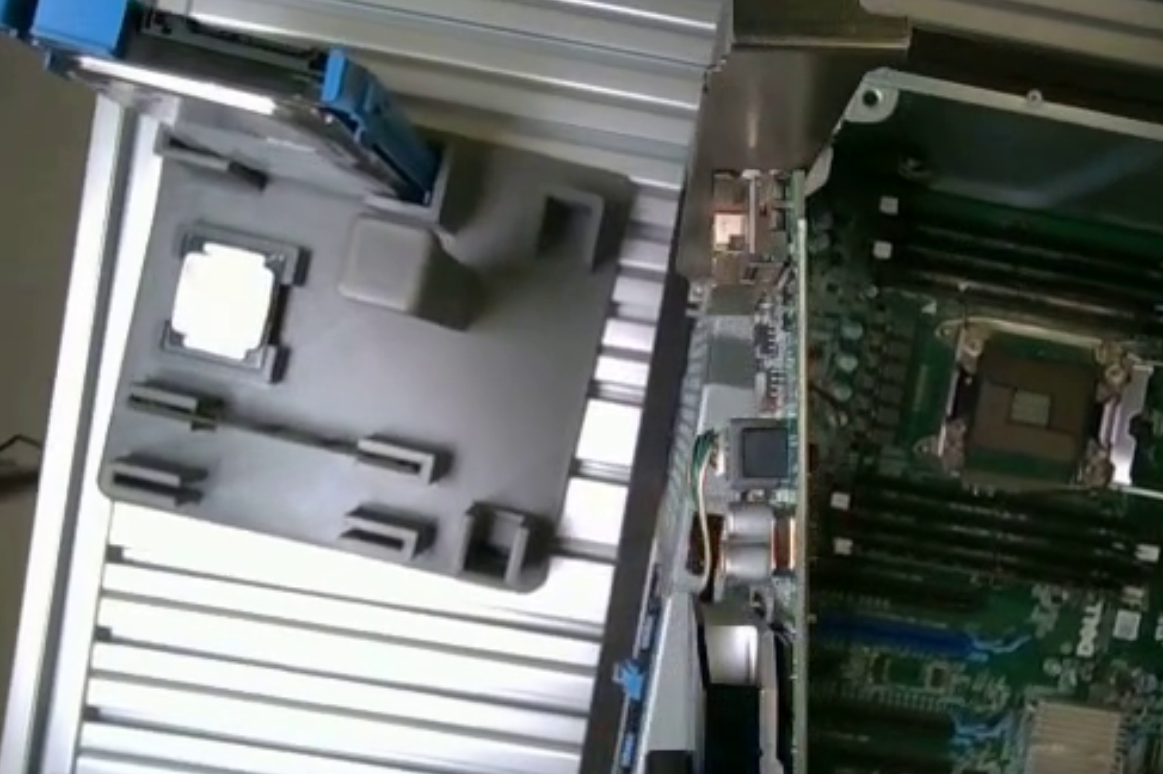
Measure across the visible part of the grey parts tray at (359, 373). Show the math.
Actual span ≈ 21.5 cm
Opposite edges: (140, 291), (589, 385)
Apparent span = √((589 - 140)² + (385 - 291)²) = 459 px
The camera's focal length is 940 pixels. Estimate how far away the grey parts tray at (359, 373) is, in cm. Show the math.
Depth = focal length · actual span / apparent span = 940 · 21.5 / 459 = 44.0 cm
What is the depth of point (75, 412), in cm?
44.9
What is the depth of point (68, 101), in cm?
124.4
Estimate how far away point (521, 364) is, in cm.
45.0
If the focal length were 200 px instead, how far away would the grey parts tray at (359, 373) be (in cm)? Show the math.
Depth = focal length · actual span / apparent span = 200 · 21.5 / 459 = 9.4 cm
